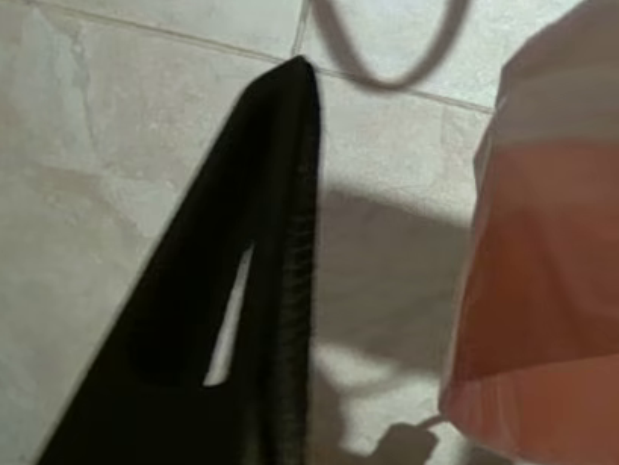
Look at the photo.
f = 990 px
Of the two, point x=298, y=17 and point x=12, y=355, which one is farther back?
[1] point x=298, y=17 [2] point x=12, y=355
2
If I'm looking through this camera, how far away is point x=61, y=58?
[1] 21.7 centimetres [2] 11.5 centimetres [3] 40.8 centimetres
3
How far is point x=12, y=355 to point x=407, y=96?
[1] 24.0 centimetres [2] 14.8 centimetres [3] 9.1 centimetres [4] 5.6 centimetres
1
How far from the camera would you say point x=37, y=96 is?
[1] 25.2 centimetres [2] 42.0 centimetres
2
